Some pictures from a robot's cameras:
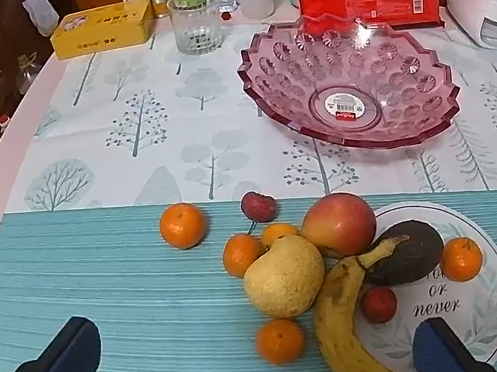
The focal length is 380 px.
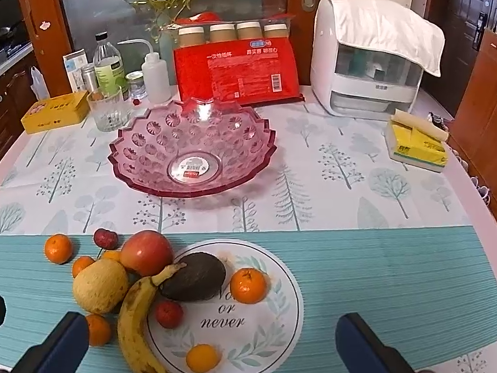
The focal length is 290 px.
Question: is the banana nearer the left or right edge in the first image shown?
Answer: Right.

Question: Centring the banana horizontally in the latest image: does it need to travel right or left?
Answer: Right.

